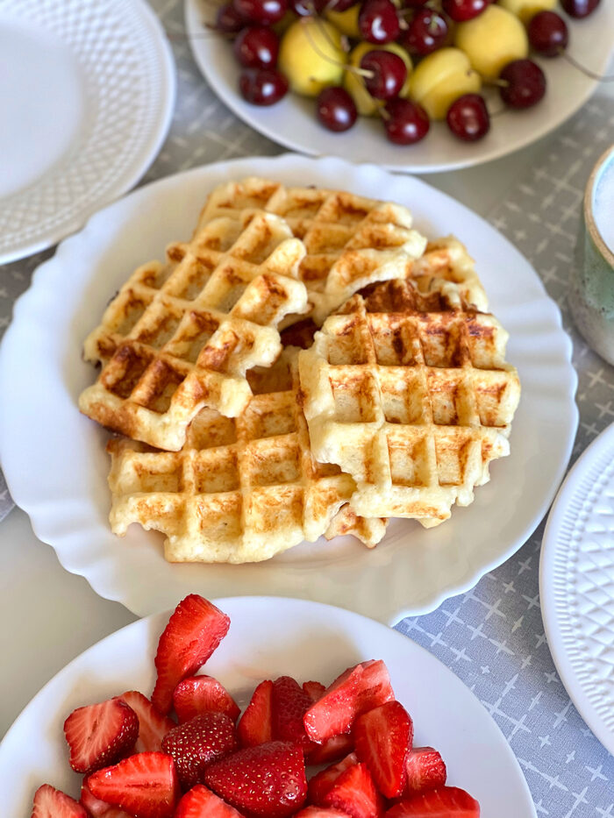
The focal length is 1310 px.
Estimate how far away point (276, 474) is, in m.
0.550
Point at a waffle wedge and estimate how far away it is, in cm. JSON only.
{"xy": [410, 400], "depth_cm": 55.3}
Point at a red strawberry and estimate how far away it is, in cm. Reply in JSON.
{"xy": [186, 645], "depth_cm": 48.7}
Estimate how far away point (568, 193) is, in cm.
67.7
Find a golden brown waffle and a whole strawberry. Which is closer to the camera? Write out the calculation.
Golden brown waffle: pixel (233, 485), depth: about 55.1 cm
Whole strawberry: pixel (199, 744), depth: about 46.8 cm
Comparison: 46.8 < 55.1
Closer: whole strawberry
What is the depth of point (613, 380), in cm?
61.3
